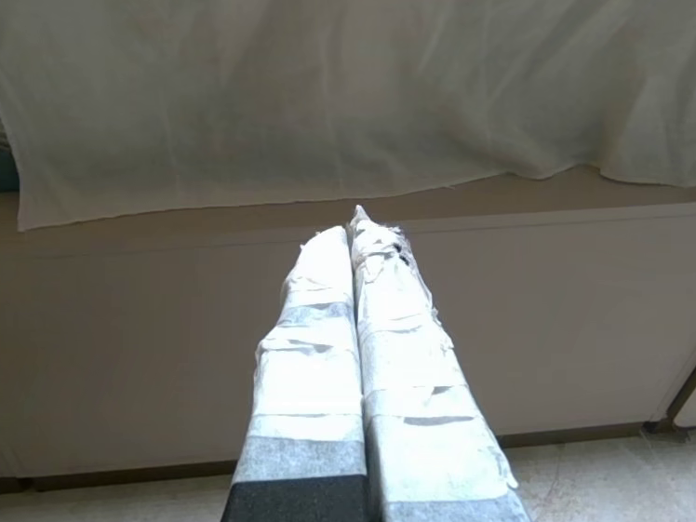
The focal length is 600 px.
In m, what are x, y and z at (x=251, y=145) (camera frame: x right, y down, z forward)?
(-0.089, -0.104, 0.538)

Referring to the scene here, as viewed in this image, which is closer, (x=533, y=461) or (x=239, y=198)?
(x=239, y=198)

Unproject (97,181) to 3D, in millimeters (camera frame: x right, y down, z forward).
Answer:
(-226, -71, 519)

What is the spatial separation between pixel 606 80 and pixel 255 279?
1.186 ft

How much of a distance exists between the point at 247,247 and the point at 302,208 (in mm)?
62

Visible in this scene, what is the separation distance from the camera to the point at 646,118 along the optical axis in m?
0.555

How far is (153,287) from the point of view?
52.8 cm

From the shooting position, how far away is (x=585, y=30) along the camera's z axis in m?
0.534

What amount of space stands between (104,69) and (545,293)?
18.02 inches

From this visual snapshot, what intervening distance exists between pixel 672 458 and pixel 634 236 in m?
0.383

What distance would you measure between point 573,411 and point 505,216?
336 millimetres

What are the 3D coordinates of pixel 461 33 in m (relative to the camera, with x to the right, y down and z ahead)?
(0.094, -0.193, 0.520)

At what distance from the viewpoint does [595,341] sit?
66.8 cm

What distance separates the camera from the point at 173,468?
2.365 ft

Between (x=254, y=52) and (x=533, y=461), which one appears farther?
(x=533, y=461)

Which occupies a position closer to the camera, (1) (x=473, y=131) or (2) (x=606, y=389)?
(1) (x=473, y=131)

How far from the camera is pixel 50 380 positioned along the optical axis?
22.97 inches

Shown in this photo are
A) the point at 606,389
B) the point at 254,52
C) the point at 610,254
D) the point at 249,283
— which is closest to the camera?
the point at 254,52

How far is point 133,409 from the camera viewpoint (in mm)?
629

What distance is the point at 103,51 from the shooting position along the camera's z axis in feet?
1.555

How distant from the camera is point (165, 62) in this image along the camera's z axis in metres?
0.491

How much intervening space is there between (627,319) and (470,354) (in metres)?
0.169

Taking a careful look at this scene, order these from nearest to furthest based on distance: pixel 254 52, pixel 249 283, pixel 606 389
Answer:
pixel 254 52, pixel 249 283, pixel 606 389
